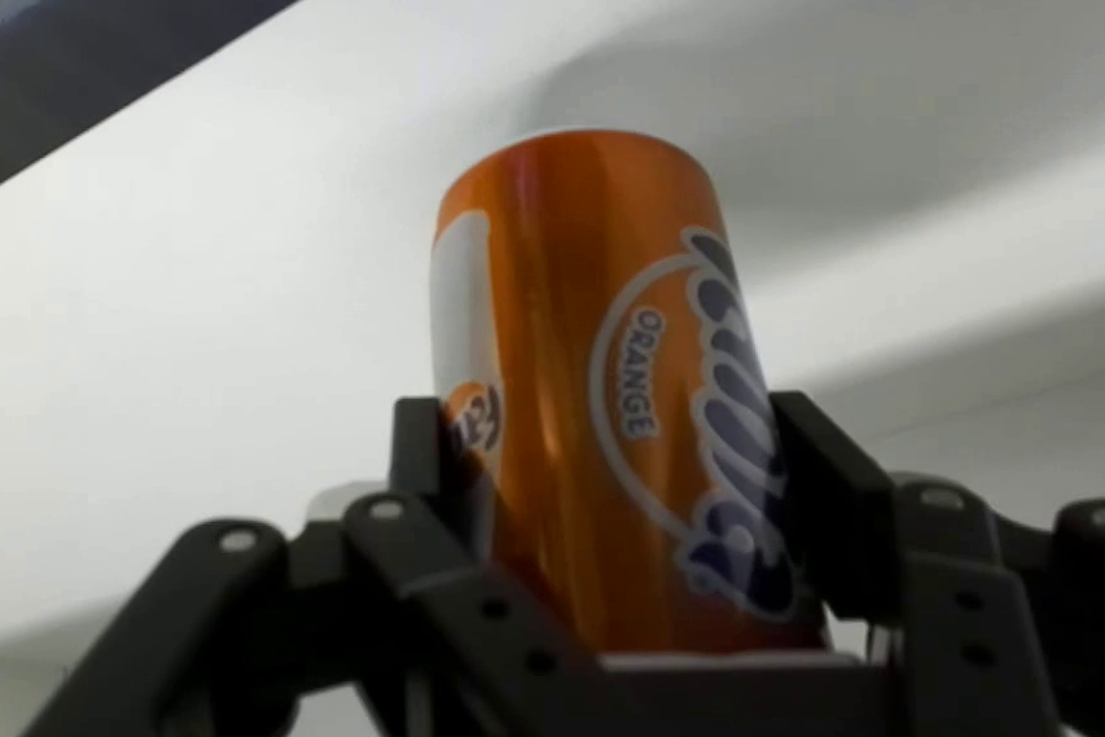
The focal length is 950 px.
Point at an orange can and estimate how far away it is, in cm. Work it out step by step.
Location: (601, 382)
Endpoints: (454, 446), (761, 370)
Size in the image = √((761 - 454)² + (446 - 370)²) = 316 px
Actual size ≈ 5.0 cm
Depth = focal length · actual size / size in the image = 950 · 5.0 / 316 = 15.0 cm
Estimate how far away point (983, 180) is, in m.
0.251
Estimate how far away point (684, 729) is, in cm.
8.9
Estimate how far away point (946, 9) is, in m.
0.198
